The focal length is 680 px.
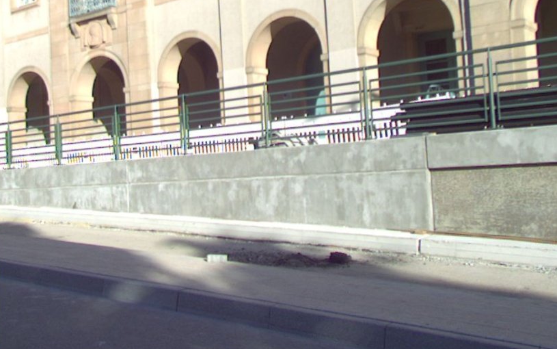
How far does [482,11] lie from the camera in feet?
50.3

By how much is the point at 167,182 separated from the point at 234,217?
5.97 feet

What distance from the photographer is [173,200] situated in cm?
1377

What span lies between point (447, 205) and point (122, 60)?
1326 centimetres

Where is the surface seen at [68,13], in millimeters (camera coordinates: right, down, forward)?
(-7156, -5347, 22331)

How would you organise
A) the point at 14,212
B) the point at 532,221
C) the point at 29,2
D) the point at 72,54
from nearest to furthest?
1. the point at 532,221
2. the point at 14,212
3. the point at 72,54
4. the point at 29,2

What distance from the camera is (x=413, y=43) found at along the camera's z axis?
19.4m

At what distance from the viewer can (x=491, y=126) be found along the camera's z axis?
34.6ft

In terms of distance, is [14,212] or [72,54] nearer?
[14,212]

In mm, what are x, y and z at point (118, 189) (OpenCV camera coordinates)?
(-3496, 327, 14598)

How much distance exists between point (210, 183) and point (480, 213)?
500 cm

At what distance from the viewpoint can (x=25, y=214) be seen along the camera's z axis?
1540cm

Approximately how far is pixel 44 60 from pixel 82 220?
35.3 feet

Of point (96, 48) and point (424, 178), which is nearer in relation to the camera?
point (424, 178)

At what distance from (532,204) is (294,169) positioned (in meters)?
3.83

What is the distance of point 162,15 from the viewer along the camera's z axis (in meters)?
20.4

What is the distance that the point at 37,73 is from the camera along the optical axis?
76.6 feet

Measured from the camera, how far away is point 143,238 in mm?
12413

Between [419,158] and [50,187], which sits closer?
[419,158]

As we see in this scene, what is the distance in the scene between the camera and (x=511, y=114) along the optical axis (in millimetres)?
10467

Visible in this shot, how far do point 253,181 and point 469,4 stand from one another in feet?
21.7

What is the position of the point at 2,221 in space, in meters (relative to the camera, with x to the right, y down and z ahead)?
(-6.66, 1.12, 15.79)

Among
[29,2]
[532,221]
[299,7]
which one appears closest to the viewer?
[532,221]
